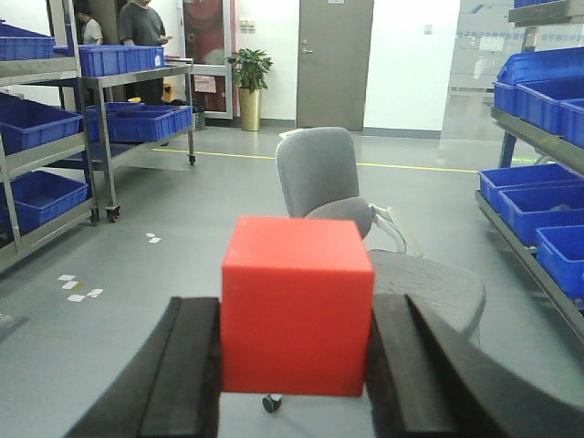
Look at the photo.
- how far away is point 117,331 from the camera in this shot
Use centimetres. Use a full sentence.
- Measured from the camera, point 117,331 is 175.1 cm away.
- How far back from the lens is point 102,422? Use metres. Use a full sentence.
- Along the camera's viewing axis, point 102,422 is 0.069 m out.
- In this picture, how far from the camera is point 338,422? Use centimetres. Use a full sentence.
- Relative to the camera, point 338,422 sits at a depth of 134.9 cm.
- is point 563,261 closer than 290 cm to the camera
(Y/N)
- Y.
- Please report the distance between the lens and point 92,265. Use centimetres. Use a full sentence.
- The z-distance from the camera to point 92,265 is 224.9 cm.
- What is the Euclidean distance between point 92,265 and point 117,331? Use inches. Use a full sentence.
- Measured in 3D, the distance from point 92,265 to point 117,331 is 24.4 in.
